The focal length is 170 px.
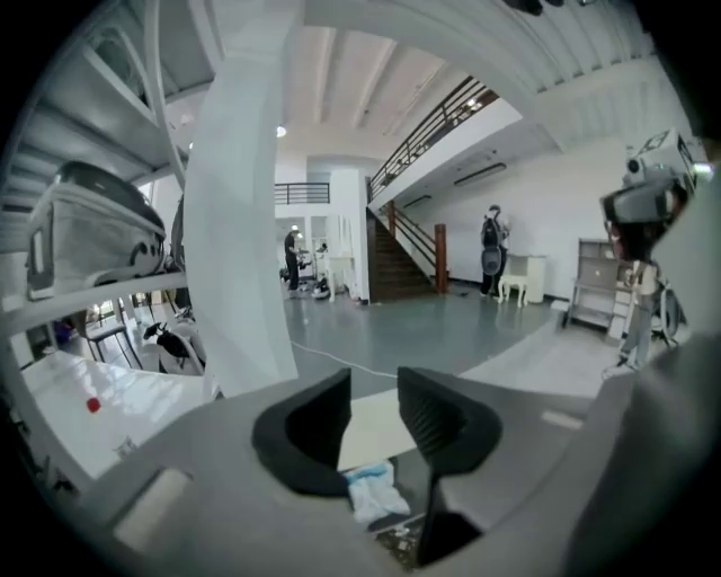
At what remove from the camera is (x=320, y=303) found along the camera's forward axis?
2693 mm

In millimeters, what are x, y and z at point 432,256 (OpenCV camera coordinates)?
(1491, -726, 3756)

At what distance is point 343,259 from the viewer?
2759 millimetres

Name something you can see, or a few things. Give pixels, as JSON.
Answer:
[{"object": "box", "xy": [364, 426]}]

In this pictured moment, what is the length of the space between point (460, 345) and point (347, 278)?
2300 millimetres

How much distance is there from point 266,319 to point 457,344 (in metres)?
1.407

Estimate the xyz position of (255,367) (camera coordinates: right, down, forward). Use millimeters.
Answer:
(-329, 236, 419)

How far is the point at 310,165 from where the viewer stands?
551.6 centimetres

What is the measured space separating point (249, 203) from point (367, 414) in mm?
576

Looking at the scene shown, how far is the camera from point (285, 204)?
16.180ft

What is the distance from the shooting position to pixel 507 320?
63.11 inches

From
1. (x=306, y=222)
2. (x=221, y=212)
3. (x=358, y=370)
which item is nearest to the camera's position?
(x=221, y=212)

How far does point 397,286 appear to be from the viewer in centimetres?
298.0

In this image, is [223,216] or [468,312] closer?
[223,216]

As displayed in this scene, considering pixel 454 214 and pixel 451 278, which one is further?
pixel 451 278

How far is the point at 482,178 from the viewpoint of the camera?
2801 millimetres

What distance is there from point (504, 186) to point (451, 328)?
10.073 ft

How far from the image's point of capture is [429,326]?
66.55 inches
